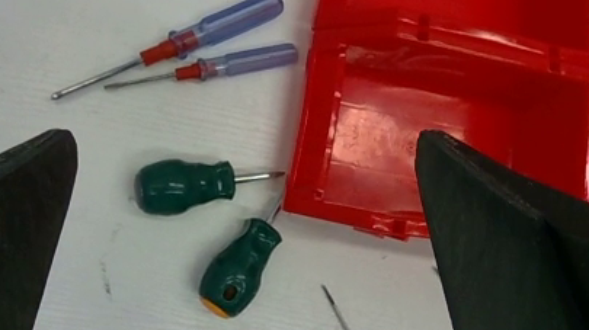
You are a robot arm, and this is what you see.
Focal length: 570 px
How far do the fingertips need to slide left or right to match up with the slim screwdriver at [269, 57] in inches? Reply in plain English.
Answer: It comes to 0.3 inches to the right.
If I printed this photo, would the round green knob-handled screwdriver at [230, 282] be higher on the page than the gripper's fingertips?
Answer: No.
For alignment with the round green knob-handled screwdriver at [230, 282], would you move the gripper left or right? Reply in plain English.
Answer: From what I can see, left.
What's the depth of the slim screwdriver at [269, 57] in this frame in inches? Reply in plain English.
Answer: I'd say 15.0 inches.
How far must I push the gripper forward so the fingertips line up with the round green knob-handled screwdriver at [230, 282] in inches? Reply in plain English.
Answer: 1.4 inches ahead.
